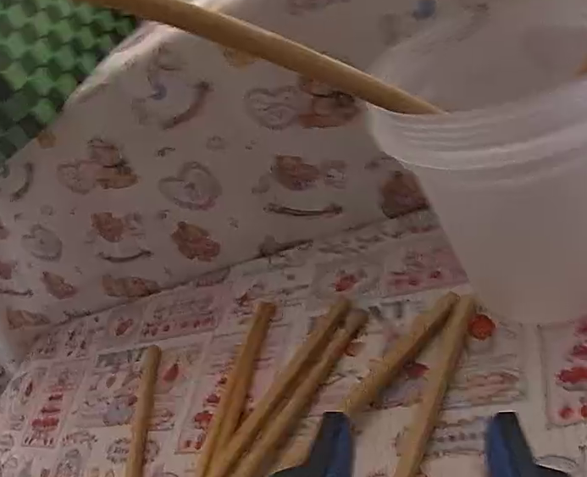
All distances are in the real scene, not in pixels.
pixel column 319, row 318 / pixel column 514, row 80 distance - 14.5 cm
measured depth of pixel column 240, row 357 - 26.1 cm
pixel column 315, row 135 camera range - 25.5 cm
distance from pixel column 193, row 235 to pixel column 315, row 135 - 10.5 cm
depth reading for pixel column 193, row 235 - 31.5 cm
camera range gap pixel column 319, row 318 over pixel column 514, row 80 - 6.6 cm
